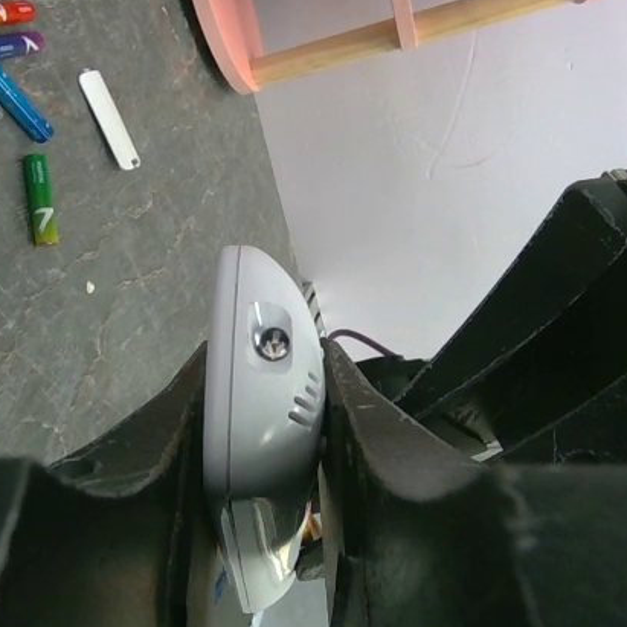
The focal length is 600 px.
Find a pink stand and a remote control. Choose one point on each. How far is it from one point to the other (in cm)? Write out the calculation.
Pink stand: pixel (228, 3), depth ≈ 58.2 cm
Remote control: pixel (260, 423), depth ≈ 8.7 cm
Difference in the image plane ≈ 29.4 cm
Depth difference = 58.2 - 8.7 = 49.5 cm
Distance = √(difference in the image plane² + depth difference²) = √(29.4² + 49.5²) = 57.6 cm
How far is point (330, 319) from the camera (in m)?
0.85
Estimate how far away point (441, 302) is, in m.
0.81
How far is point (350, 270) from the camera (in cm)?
81.7
